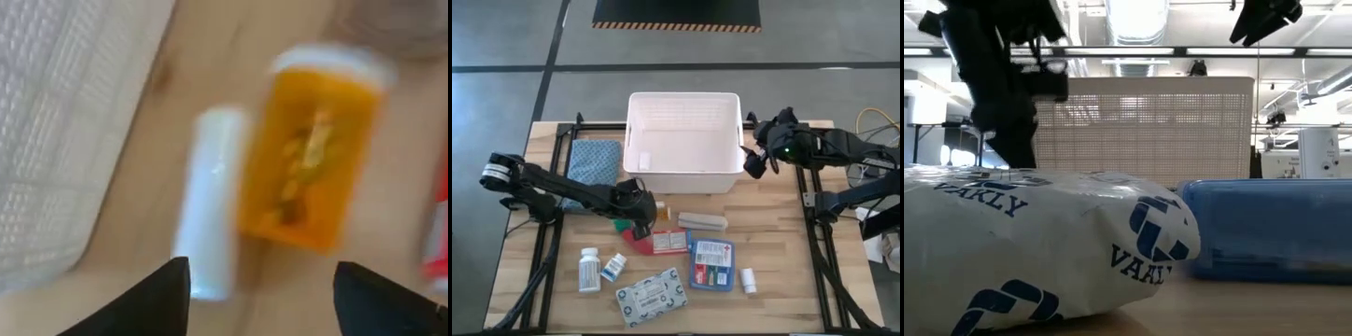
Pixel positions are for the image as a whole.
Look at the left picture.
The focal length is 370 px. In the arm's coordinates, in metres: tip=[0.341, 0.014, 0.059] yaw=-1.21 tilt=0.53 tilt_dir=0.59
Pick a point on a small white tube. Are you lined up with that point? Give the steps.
Small white tube: at (207, 206)
Spot straight below the gripper: (269, 273)
Offset right in the picture ≈ -0.025 m
Offset up in the picture ≈ 0.028 m
Picture right, in the arm's axes = (cos(yaw), sin(yaw)) = (cos(-1.21), sin(-1.21)) = (0.353, -0.936)
Picture up, in the arm's axes = (-sin(yaw), cos(yaw)) = (0.936, 0.353)
Move = offset right × picture right + offset up × picture up = -0.025 × (0.353, -0.936) + 0.028 × (0.936, 0.353) = (0.017, 0.033) m
New position = tip + move = (0.341, 0.014) + (0.017, 0.033) = (0.358, 0.047) m
Length of the move = √(0.017² + 0.033²) = 0.037 m
Lined up (within 0.02 m)? 0.037 ≥ 0.02, so no
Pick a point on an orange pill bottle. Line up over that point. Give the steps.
Orange pill bottle: at (310, 160)
Spot straight below the gripper: (269, 273)
Offset right in the picture ≈ 0.020 m
Offset up in the picture ≈ 0.049 m
Picture right, in the arm's axes = (cos(yaw), sin(yaw)) = (cos(-1.21), sin(-1.21)) = (0.353, -0.936)
Picture up, in the arm's axes = (-sin(yaw), cos(yaw)) = (0.936, 0.353)
Move = offset right × picture right + offset up × picture up = 0.020 × (0.353, -0.936) + 0.049 × (0.936, 0.353) = (0.053, -0.001) m
New position = tip + move = (0.341, 0.014) + (0.053, -0.001) = (0.394, 0.013) m
Length of the move = √(0.053² + (-0.001)²) = 0.053 m
Lined up before moving (within 0.02 m)? 0.053 ≥ 0.02, so no
